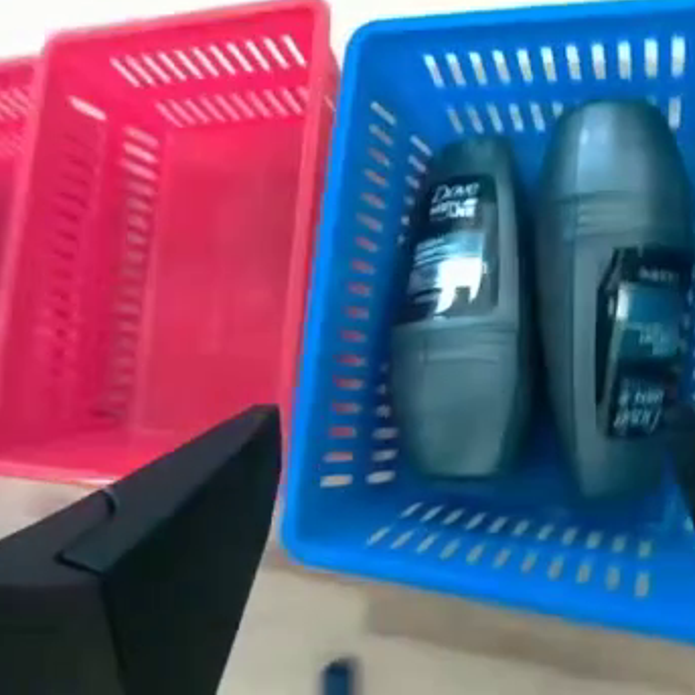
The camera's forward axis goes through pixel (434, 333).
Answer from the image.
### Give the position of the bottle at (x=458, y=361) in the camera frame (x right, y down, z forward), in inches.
(0.3, 0.4, 7.1)

